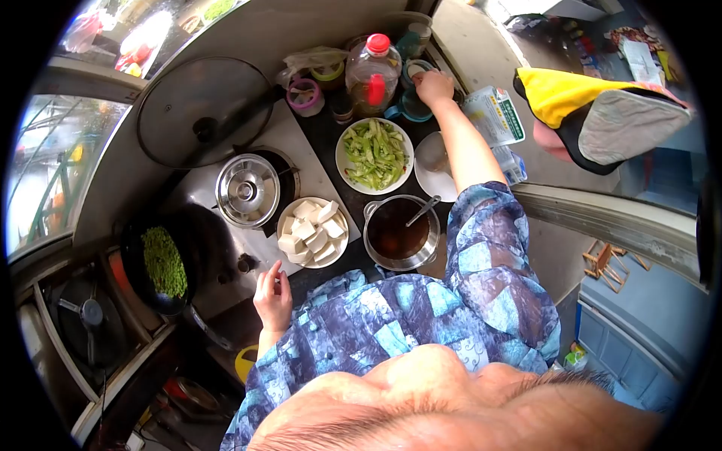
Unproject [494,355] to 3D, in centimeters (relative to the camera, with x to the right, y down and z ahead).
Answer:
(11.5, 11.0, 15.9)

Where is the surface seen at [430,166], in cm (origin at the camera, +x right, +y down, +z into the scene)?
(16.9, -16.0, 54.7)

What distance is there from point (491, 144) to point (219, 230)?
0.809m

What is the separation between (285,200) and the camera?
0.547 metres

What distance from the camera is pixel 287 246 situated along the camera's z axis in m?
0.535

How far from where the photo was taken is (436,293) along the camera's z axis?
240 mm

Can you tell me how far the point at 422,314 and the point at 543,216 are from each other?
0.413 meters

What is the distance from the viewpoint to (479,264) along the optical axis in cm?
23.4

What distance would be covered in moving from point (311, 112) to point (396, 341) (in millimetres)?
537

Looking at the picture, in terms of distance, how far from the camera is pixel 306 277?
0.648 meters

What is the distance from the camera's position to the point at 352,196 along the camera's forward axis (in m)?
0.601

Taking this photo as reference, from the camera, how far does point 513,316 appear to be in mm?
157

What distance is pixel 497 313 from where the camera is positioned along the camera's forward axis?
0.584 ft

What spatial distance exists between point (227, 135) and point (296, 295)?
1.633 ft

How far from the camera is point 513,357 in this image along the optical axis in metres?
0.147

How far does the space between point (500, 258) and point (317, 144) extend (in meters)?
0.508

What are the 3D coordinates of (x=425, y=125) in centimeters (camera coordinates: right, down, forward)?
(16.3, -27.3, 54.5)

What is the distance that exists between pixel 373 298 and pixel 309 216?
1.072ft
